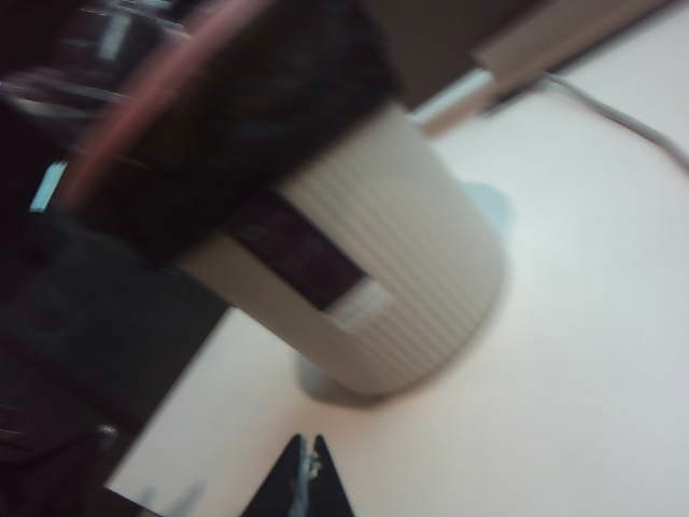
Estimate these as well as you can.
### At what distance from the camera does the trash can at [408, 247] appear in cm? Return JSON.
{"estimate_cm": 32.6}

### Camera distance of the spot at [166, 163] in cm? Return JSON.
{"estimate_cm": 25.3}

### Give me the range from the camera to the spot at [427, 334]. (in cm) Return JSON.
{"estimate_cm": 34.4}

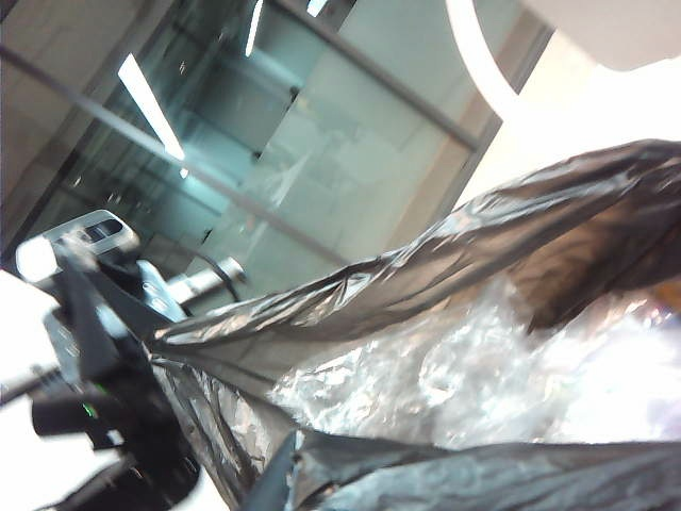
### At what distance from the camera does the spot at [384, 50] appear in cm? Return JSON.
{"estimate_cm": 287.9}

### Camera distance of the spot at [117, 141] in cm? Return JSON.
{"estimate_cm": 297.0}

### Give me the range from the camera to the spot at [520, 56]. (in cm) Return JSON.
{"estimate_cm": 306.9}

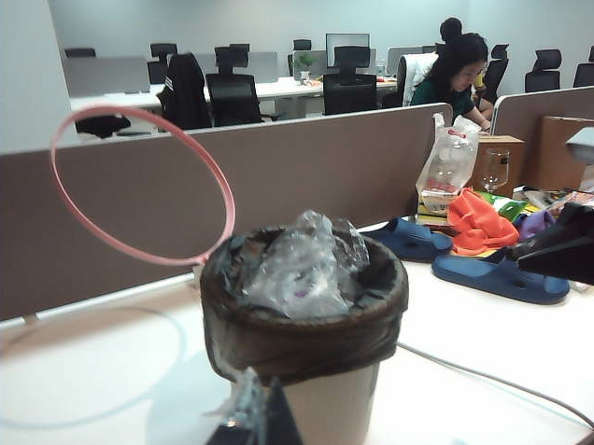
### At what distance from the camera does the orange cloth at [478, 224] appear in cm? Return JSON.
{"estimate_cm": 108.2}

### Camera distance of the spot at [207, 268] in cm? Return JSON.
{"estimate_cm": 51.2}

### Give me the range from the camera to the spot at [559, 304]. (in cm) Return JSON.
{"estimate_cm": 88.0}

